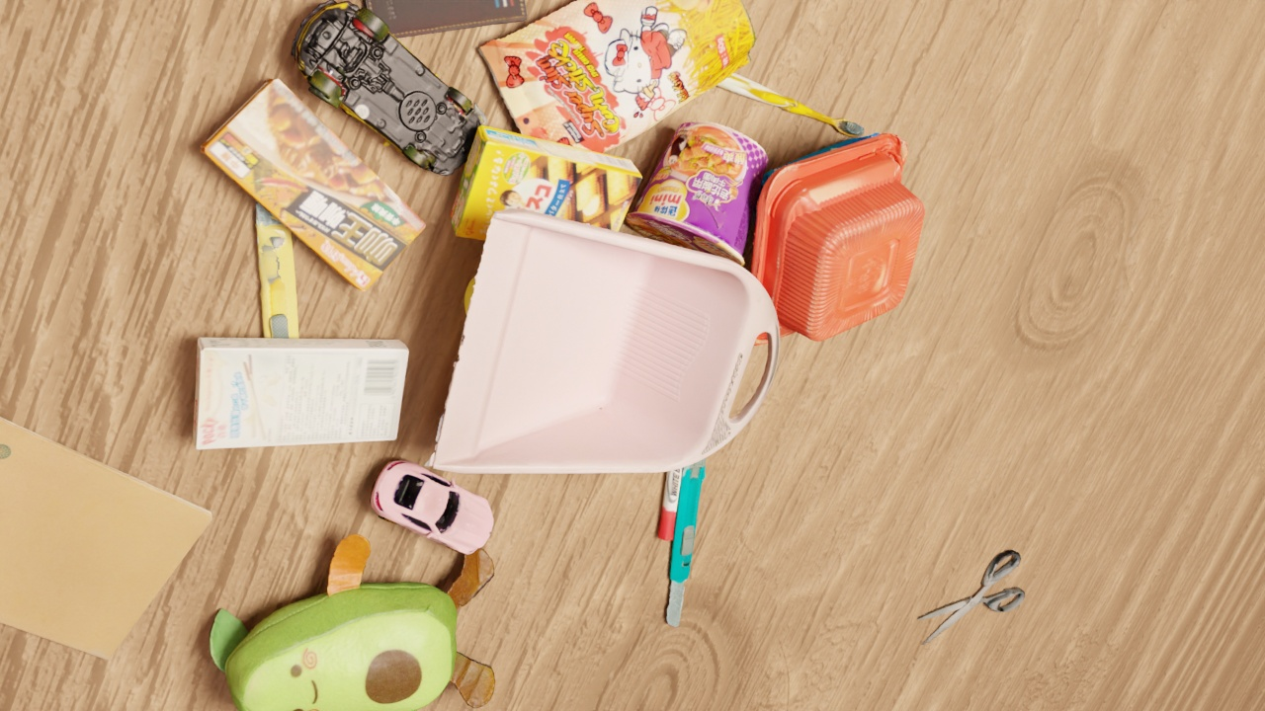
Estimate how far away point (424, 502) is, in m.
0.779
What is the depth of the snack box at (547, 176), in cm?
74.7
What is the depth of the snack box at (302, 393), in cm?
71.9
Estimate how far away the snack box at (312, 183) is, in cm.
68.4
